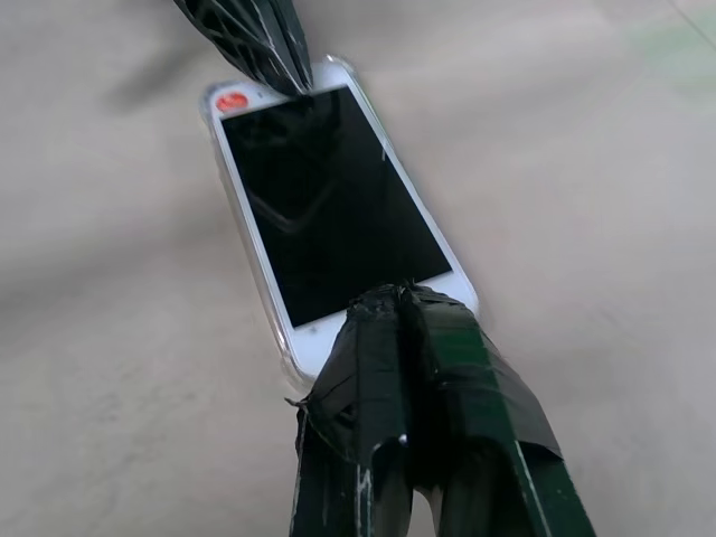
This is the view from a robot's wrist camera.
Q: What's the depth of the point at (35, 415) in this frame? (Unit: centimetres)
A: Estimated at 12.5 cm.
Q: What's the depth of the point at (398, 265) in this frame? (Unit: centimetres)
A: Estimated at 14.0 cm.
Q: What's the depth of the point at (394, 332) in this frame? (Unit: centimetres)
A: Estimated at 7.3 cm.
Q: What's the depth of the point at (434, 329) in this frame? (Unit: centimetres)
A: Estimated at 7.0 cm.
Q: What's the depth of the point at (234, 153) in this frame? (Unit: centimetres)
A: Estimated at 16.0 cm.
